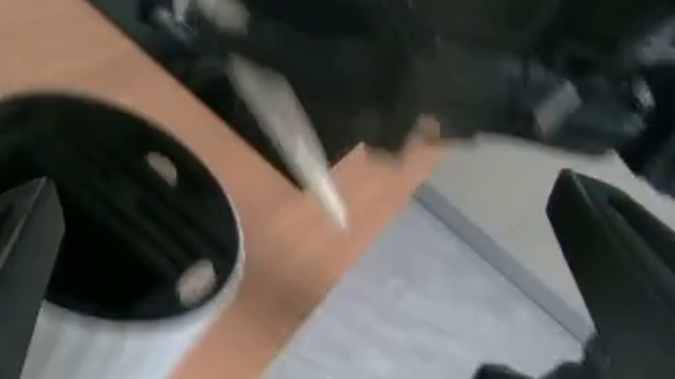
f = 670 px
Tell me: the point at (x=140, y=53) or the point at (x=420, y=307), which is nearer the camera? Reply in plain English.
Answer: Checking the point at (x=140, y=53) against the point at (x=420, y=307), the one with less depth is the point at (x=140, y=53).
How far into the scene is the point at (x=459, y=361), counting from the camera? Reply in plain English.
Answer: From where the picture was taken, the point at (x=459, y=361) is about 208.7 cm away.
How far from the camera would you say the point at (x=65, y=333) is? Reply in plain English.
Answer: The distance from the camera to the point at (x=65, y=333) is 22.4 cm.
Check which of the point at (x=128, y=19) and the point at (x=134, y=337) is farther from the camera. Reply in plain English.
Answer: Of the point at (x=128, y=19) and the point at (x=134, y=337), the one with the larger depth is the point at (x=128, y=19).
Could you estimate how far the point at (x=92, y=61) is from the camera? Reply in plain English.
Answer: In this image, the depth of the point at (x=92, y=61) is roughly 65.9 cm.
